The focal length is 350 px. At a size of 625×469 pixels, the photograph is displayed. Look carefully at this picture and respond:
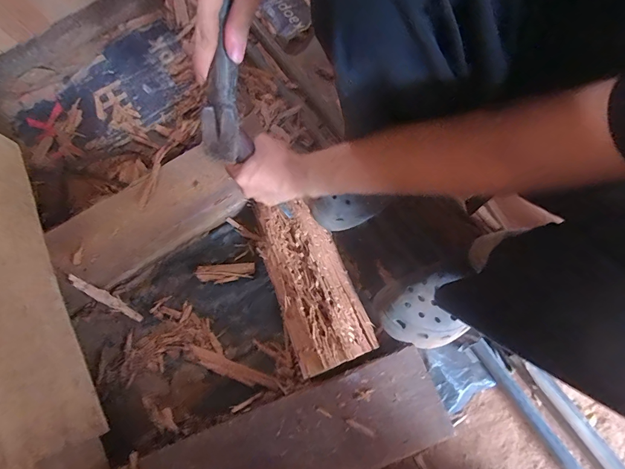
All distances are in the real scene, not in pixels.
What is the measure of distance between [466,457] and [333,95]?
24.83 inches

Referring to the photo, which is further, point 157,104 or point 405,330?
point 157,104

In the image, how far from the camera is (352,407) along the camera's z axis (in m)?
0.45

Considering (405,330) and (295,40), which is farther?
(295,40)

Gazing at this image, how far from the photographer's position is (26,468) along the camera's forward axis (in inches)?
13.44

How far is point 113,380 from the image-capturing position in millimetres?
547

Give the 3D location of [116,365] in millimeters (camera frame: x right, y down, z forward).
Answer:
(-308, 207, 554)

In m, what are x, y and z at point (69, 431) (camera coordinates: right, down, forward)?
(-0.280, 0.227, 0.406)

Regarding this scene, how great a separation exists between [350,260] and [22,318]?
442 mm

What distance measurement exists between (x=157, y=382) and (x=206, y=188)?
0.30 m

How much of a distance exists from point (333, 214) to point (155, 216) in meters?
0.28

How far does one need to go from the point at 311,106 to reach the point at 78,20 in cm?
51.3

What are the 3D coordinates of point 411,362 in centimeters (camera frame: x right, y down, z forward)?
(12.8, 16.7, 45.6)

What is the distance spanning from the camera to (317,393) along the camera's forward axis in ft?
1.49

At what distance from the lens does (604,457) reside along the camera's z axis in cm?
47.1

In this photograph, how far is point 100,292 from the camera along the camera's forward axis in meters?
0.54

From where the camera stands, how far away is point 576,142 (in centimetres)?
21.0

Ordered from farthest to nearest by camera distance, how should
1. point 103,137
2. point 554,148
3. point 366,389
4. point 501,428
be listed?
point 103,137 → point 501,428 → point 366,389 → point 554,148

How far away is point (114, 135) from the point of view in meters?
0.70

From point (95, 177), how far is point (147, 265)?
0.22m

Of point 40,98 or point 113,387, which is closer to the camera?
point 113,387

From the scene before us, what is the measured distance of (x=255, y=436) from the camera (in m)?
0.44

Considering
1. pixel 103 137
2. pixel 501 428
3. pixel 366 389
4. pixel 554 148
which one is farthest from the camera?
pixel 103 137
